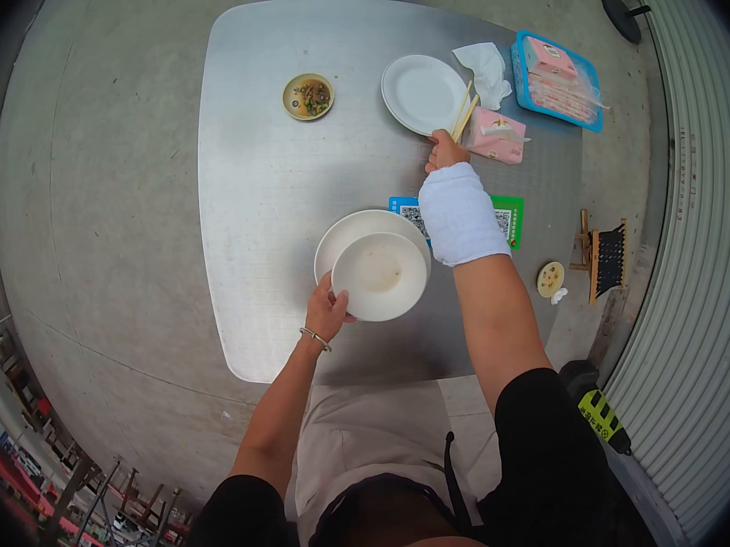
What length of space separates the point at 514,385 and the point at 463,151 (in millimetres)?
361

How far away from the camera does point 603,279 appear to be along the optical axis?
90.3cm

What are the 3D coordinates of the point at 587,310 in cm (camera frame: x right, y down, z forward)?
(131.8, 23.1, 128.0)

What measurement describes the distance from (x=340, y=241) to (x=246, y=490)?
1.418 ft

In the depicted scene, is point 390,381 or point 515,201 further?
point 390,381

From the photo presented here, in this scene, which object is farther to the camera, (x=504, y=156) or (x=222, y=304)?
(x=222, y=304)

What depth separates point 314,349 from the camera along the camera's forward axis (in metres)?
0.44

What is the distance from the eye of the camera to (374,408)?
644 mm

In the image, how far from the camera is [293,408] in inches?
15.07

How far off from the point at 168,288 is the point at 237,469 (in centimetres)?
117.2

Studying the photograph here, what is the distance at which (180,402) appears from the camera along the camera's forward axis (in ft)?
4.37

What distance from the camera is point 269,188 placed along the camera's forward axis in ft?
1.61

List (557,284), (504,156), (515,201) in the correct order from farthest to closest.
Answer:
(557,284), (515,201), (504,156)

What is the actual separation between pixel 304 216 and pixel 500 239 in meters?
0.34

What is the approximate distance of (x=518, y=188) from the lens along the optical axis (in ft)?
1.78

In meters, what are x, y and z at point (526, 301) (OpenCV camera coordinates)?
(0.193, 0.034, 0.297)

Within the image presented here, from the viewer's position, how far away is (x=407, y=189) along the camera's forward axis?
52.6 cm

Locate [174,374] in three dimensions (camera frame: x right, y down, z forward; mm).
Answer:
(-1070, 579, 1254)

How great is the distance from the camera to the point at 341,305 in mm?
484

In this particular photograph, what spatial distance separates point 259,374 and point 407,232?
486 millimetres

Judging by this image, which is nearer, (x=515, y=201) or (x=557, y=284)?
(x=515, y=201)

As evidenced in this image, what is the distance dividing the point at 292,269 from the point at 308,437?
0.39m

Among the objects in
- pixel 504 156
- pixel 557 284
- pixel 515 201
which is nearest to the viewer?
pixel 504 156
